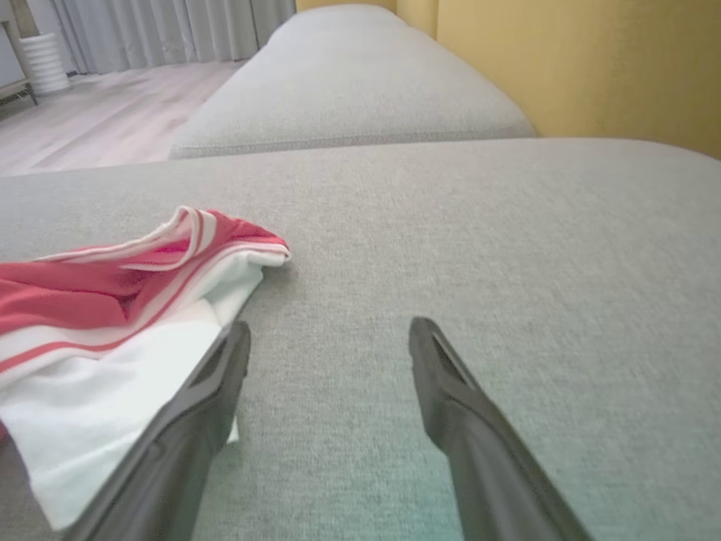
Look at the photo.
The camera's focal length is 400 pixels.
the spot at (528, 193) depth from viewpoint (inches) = 11.9
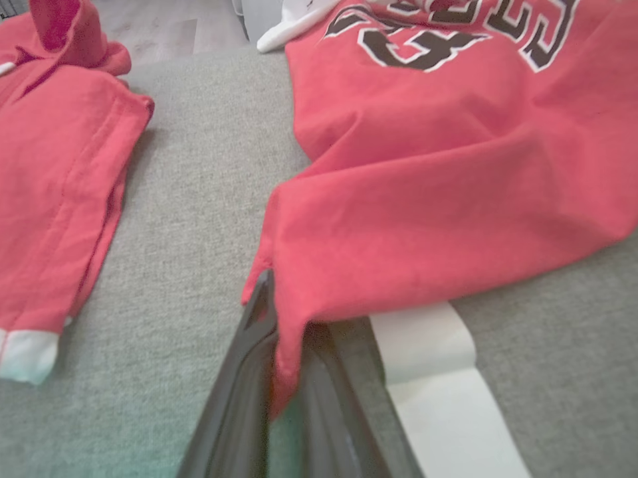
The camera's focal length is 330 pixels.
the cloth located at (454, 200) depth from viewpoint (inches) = 3.9
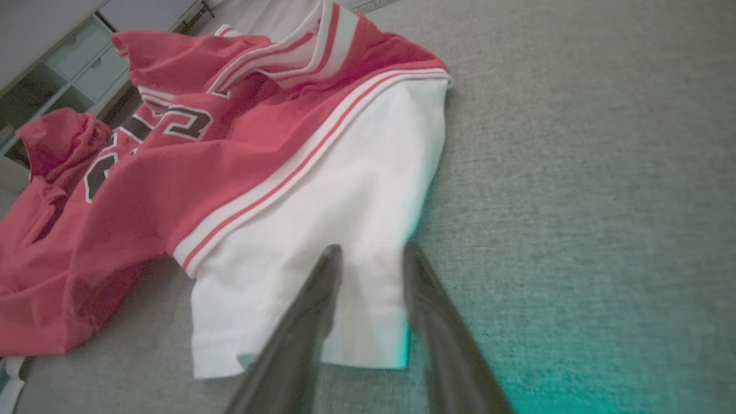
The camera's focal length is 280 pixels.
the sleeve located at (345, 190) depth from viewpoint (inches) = 4.8
